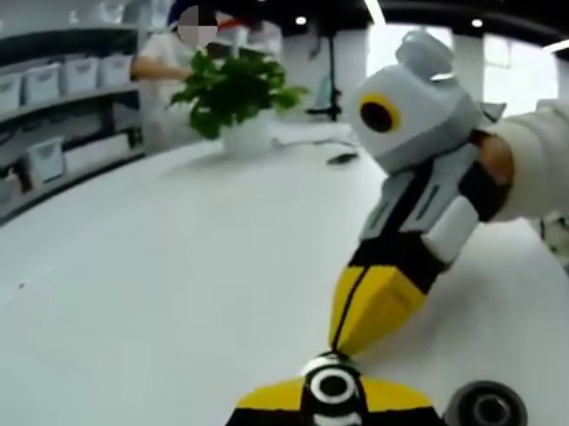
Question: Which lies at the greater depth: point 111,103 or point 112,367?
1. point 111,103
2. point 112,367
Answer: 1.

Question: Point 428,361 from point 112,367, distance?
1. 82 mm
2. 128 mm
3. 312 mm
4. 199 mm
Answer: 4.

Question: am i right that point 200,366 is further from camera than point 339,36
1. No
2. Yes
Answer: 1.

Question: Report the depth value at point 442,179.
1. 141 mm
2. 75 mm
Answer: 1.

